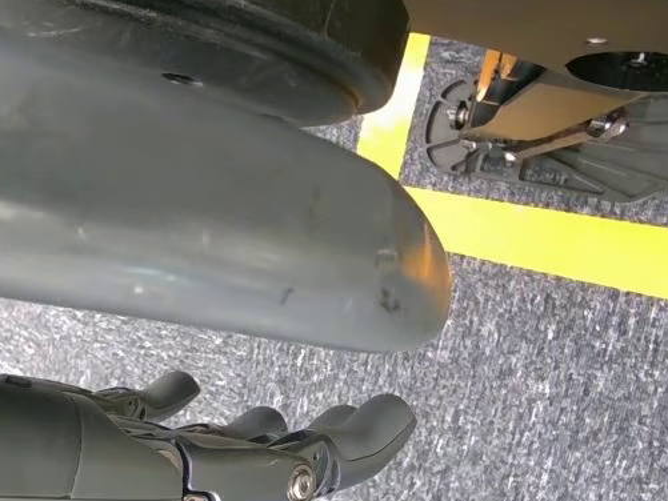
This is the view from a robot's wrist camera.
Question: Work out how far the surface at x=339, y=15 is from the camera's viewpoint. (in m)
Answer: 0.098 metres

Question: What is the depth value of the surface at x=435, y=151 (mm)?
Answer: 562 millimetres

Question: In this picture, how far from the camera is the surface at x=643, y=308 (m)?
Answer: 0.485 metres

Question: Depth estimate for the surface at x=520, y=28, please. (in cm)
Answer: 17.7 centimetres

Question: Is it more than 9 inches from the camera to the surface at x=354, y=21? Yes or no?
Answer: no

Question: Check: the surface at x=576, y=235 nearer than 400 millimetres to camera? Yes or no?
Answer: no

